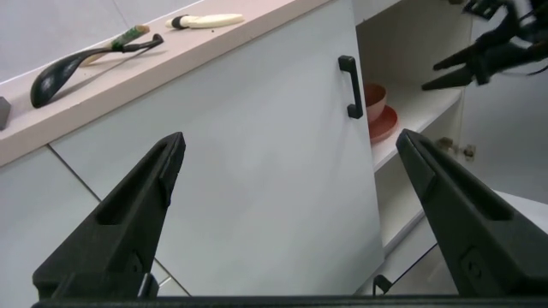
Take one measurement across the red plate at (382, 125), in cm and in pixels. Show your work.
Real span ~ 5.1 cm
Endpoints: (376, 120), (391, 134)
Span in the image = sqrt((391 - 376)**2 + (134 - 120)**2) = 21 px
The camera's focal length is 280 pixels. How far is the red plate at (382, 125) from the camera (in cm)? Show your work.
Depth = focal length * real span / span in the image = 280 * 5.1 / 21 = 68.0 cm
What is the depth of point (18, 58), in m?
0.660
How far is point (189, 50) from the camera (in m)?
0.275
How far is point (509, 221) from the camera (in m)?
0.078
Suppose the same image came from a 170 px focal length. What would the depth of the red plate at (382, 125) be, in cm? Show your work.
Depth = focal length * real span / span in the image = 170 * 5.1 / 21 = 41.3 cm
